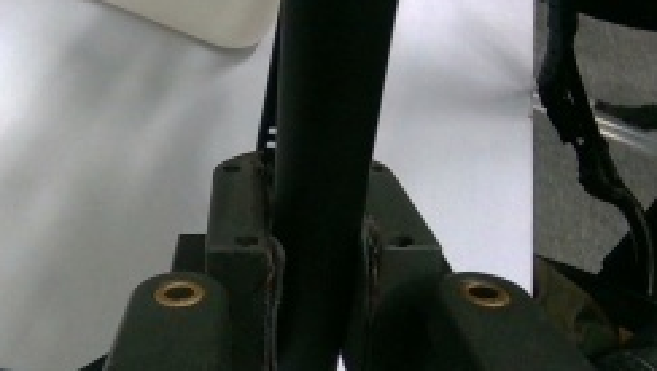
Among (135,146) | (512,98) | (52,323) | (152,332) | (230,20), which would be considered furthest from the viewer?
(512,98)

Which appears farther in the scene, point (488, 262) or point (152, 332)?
point (488, 262)

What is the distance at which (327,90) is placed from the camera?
0.237ft

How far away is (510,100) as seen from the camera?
29.6 centimetres

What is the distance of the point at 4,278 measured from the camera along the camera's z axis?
0.577ft

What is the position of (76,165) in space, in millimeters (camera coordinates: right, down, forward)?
(-94, -8, 207)

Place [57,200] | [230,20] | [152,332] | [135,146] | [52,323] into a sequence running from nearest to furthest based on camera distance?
[152,332] → [52,323] → [57,200] → [135,146] → [230,20]

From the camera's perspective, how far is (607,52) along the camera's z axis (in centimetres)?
168.3

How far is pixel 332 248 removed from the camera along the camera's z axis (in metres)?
0.083

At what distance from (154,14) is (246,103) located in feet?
0.190

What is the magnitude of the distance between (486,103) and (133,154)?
0.167 m

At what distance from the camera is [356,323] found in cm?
8.5

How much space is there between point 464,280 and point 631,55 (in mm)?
1844

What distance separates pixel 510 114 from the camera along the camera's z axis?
0.291 metres

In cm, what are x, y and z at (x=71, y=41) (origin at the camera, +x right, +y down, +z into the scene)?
(-11.1, -6.3, 24.0)

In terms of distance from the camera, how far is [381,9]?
69mm

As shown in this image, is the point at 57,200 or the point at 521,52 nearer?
the point at 57,200

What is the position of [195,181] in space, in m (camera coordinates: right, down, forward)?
(-0.051, -0.002, 0.219)

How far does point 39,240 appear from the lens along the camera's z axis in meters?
0.187

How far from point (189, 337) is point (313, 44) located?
37 millimetres

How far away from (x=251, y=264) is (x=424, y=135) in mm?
198

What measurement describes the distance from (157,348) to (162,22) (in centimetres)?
22.0

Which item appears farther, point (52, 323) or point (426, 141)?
point (426, 141)
